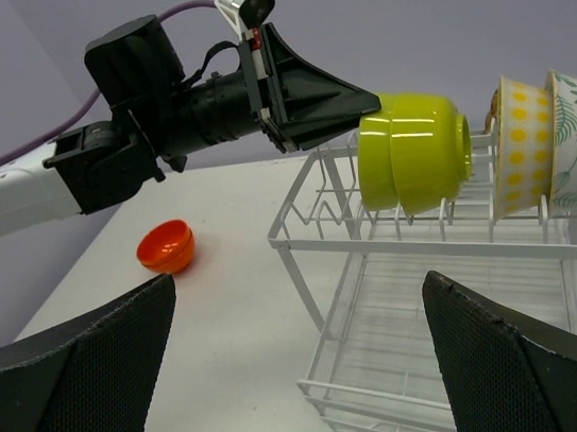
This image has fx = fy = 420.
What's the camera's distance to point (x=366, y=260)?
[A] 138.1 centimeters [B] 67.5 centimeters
[B]
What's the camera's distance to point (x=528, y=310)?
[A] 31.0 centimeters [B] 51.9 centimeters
[B]
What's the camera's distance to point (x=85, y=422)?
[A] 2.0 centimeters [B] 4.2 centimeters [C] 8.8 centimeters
[C]
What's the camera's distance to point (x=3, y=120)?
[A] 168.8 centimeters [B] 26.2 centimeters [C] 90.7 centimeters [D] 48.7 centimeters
[C]
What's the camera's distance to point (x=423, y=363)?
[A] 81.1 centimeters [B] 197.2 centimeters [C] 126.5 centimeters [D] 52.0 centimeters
[D]
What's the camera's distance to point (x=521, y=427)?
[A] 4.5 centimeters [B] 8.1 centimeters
[B]
